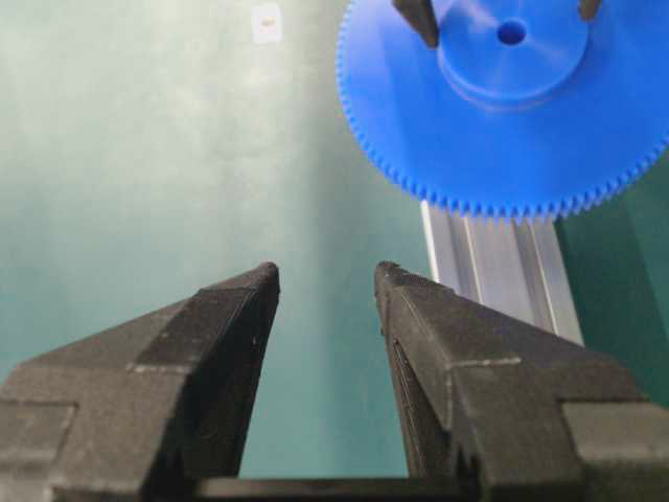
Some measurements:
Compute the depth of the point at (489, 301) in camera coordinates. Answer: Approx. 31.7 cm
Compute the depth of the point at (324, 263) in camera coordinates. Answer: Approx. 35.9 cm
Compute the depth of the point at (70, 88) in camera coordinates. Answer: Approx. 44.3 cm
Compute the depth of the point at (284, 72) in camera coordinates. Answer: Approx. 41.9 cm
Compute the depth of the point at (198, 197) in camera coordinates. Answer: Approx. 39.0 cm
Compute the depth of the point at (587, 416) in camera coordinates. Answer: Approx. 7.6 cm
